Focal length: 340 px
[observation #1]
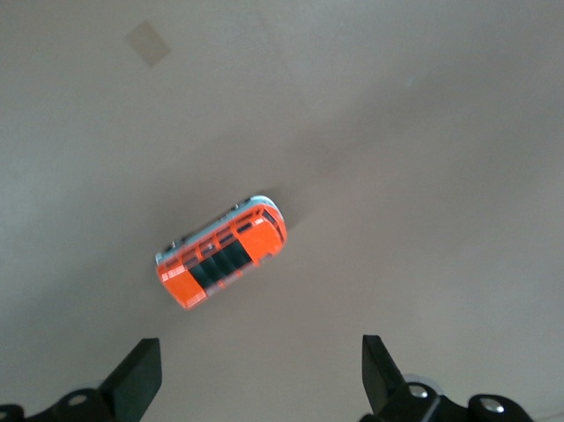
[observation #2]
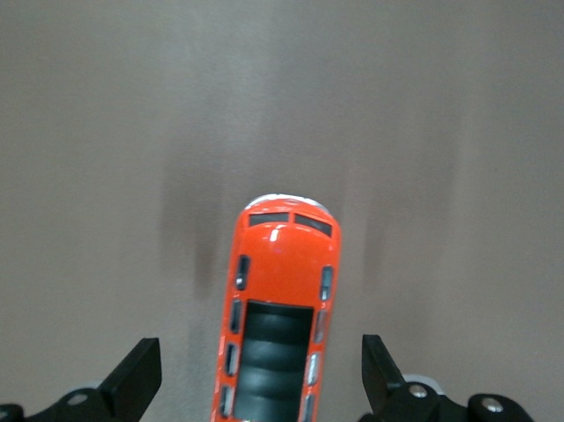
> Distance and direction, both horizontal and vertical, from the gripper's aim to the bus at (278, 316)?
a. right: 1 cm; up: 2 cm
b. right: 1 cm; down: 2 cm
a
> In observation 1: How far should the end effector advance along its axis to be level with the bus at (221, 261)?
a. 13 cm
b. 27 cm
a
